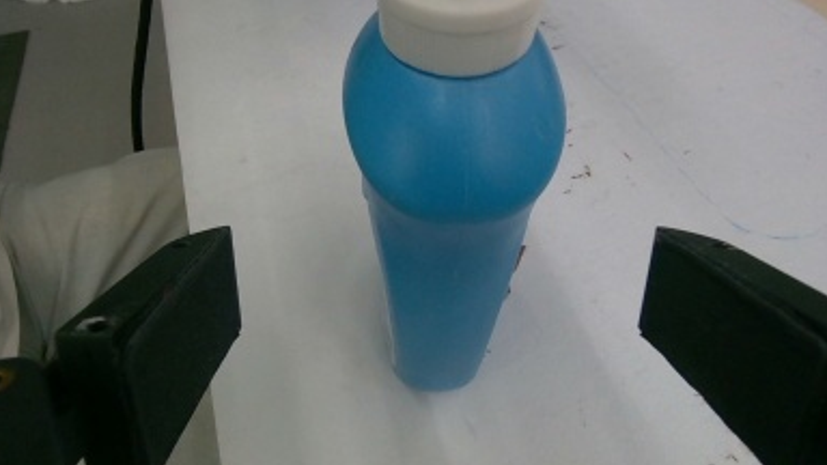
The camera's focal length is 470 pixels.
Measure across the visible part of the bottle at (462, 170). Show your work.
Real size ≈ 4.2 cm
Edges: (365, 182), (556, 160)
Size in the image = √((556 - 365)² + (182 - 160)²) = 192 px
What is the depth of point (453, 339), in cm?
16.1
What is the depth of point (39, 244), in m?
0.423
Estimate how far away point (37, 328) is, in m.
0.420
